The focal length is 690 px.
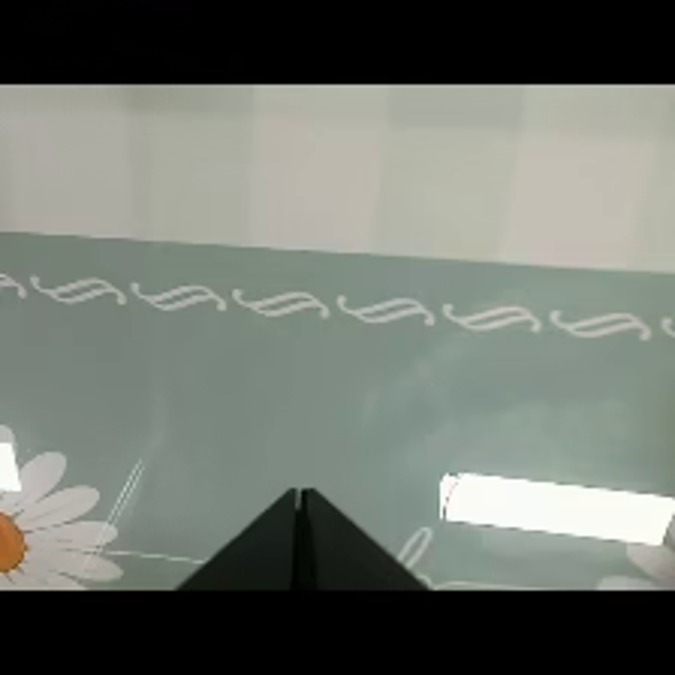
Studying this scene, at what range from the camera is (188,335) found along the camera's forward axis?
26.6 cm

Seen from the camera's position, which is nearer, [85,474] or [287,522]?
[287,522]

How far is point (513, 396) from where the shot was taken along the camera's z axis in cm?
26.6

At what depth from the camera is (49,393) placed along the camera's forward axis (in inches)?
11.23

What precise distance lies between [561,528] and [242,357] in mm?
154

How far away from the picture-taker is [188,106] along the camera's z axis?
0.762 feet

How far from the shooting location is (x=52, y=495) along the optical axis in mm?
312

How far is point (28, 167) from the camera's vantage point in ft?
0.790

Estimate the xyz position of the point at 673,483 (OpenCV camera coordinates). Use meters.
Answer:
(0.152, 0.043, 0.277)

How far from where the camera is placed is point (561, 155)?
22.7cm

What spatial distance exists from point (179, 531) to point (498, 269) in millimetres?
180

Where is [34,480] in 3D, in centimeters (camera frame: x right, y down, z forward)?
(-11.5, 4.7, 30.9)

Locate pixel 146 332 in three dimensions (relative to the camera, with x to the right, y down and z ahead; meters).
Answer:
(-0.057, -0.016, 0.267)

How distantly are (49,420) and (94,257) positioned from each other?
3.04 inches

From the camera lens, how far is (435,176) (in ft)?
0.765

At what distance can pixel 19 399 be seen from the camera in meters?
0.289

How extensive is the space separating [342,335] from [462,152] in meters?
0.078

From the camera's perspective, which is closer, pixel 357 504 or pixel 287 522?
pixel 287 522

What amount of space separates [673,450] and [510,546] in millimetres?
76

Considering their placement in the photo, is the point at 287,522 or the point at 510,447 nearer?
the point at 287,522

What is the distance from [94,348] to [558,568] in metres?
0.219
